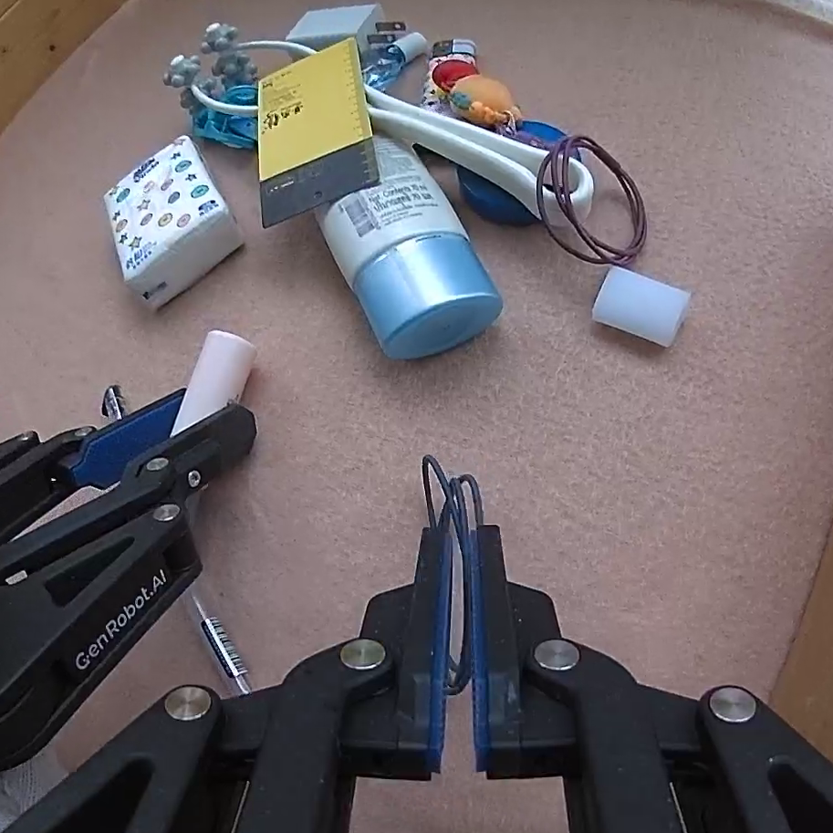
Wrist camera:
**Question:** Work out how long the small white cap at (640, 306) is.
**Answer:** 30 mm.

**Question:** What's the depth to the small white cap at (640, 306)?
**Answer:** 177 mm.

